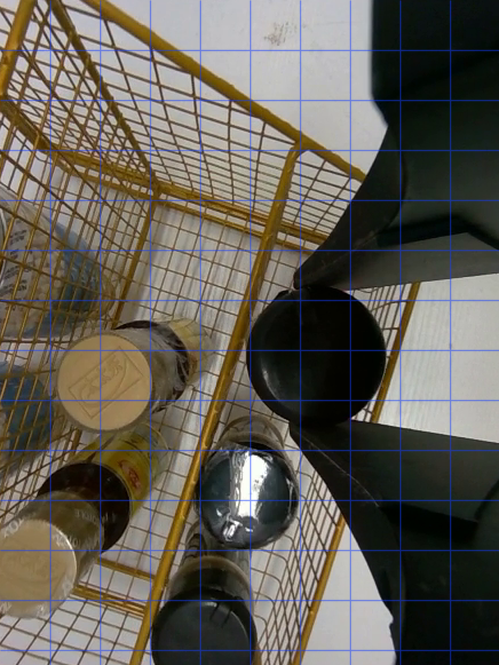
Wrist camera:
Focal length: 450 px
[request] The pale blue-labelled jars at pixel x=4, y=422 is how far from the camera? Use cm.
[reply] 18.0 cm
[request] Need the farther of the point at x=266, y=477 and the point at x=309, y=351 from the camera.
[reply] the point at x=266, y=477
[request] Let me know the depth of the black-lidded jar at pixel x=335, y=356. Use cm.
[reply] 13.2 cm
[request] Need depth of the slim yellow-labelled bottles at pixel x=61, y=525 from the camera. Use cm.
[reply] 12.5 cm
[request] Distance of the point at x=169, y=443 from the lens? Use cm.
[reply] 30.4 cm
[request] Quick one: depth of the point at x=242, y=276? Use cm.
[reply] 30.9 cm
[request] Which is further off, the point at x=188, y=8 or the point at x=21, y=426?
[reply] the point at x=188, y=8
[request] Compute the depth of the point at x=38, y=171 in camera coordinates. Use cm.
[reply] 30.5 cm
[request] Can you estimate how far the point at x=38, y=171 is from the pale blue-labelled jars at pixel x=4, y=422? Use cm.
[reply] 19.8 cm
